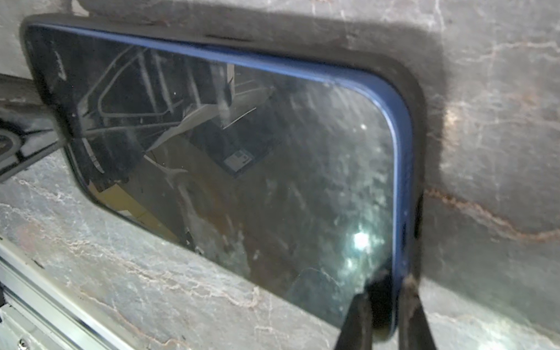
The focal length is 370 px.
Of the point at (554, 133) and the point at (220, 60), the one farther from the camera is the point at (220, 60).
The camera sees the point at (525, 300) at a depth of 0.09 m.
Measured from the camera, the point at (379, 148) is 0.08 m away.
The point at (377, 214) appears at a camera distance of 0.09 m.
Measured from the camera, the point at (528, 21) is 0.06 m away.
Going straight from the point at (196, 337) to the point at (220, 60) covers 0.15 m.
